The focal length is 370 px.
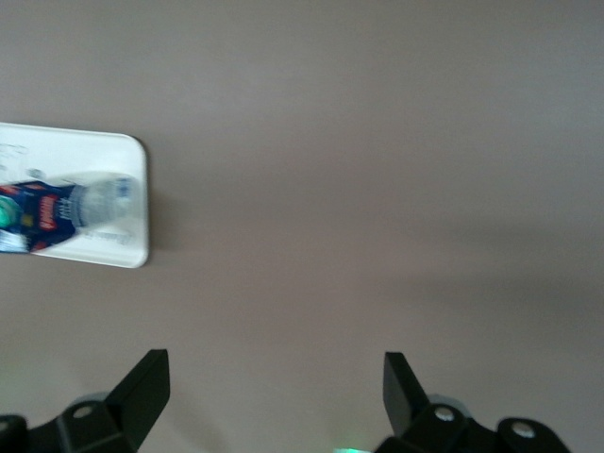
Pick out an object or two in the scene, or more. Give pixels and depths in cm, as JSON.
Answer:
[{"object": "tray", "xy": [124, 156], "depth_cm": 57.1}]

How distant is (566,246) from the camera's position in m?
0.512

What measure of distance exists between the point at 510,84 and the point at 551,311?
0.333m

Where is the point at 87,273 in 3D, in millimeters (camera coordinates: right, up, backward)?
(-385, -80, -643)

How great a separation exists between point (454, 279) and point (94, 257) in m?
0.590

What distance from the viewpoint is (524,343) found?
55.4 cm

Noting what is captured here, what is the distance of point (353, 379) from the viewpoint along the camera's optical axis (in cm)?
61.5

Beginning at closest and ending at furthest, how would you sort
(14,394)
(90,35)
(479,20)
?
(479,20)
(90,35)
(14,394)

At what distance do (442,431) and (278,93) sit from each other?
49.6cm

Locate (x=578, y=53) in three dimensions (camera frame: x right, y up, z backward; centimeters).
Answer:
(34.4, 21.9, -45.4)

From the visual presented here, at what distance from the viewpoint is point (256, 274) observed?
594 millimetres

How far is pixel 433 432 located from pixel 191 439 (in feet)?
2.444

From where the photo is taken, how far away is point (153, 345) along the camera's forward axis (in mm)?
660

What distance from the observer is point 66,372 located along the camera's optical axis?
70.7 cm

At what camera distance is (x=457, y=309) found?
0.557 meters

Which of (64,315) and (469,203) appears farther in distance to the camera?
(64,315)

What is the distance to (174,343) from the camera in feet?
2.140
